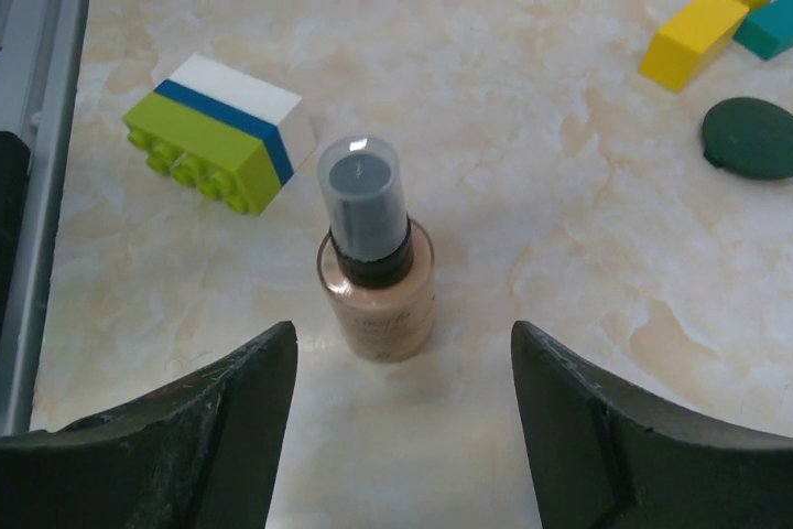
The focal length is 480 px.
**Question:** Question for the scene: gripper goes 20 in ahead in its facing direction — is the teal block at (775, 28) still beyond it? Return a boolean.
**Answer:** False

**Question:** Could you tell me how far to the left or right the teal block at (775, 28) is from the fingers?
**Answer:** The sideways correction needed to align the end effector with the teal block at (775, 28) is 7.7 in to the right.

